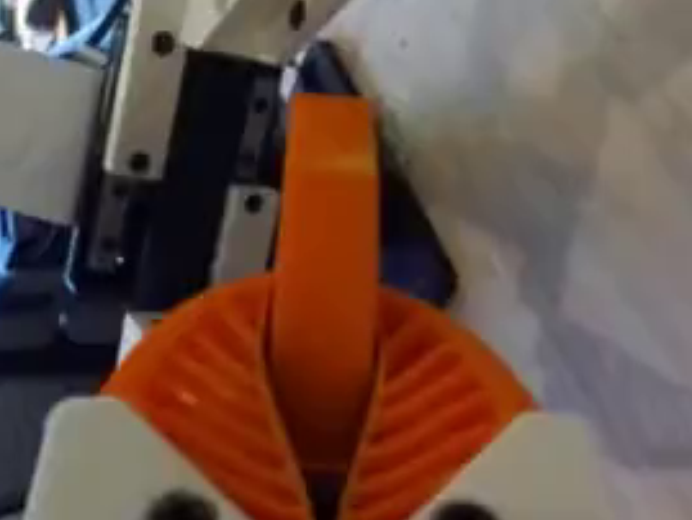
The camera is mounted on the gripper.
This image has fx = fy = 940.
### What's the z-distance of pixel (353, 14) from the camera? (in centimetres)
The camera is 55.3 cm from pixel (353, 14).

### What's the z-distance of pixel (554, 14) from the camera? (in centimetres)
The camera is 41.0 cm from pixel (554, 14).

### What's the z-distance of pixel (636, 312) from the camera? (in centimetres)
The camera is 37.5 cm from pixel (636, 312).

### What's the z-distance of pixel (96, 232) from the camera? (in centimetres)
The camera is 32.0 cm from pixel (96, 232).

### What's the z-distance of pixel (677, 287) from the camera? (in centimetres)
The camera is 35.7 cm from pixel (677, 287).

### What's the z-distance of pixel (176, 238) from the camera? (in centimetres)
The camera is 32.3 cm from pixel (176, 238).

